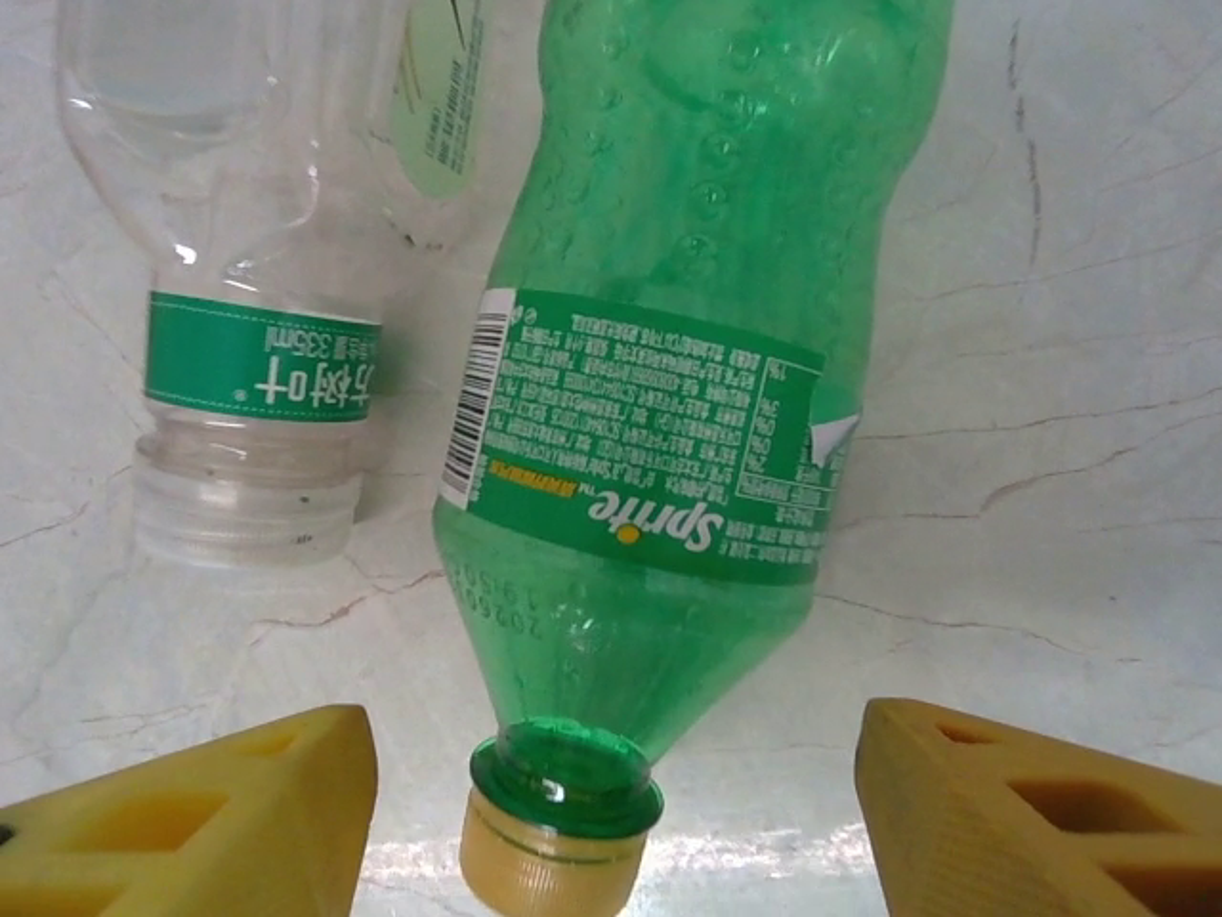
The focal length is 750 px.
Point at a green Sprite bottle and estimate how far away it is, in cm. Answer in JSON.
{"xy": [659, 405], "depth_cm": 9.1}
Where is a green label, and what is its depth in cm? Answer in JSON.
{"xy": [222, 358], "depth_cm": 12.5}
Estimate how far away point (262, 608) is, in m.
0.170
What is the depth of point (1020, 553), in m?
0.139
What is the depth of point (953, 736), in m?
0.078
